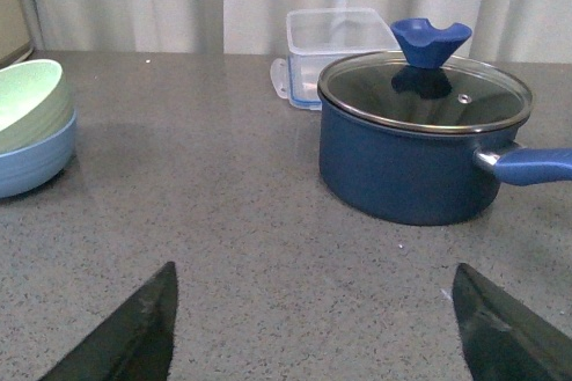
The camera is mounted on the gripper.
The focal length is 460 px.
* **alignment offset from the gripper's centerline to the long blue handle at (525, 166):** right: 6.1 inches / down: 2.9 inches
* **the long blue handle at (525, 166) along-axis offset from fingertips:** 7.1 inches
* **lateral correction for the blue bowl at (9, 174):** left: 8.4 inches
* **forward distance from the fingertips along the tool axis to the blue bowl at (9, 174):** 9.3 inches
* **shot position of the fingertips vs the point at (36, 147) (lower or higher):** lower
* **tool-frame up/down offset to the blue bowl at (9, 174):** down: 4.5 inches
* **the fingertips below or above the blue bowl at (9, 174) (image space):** below
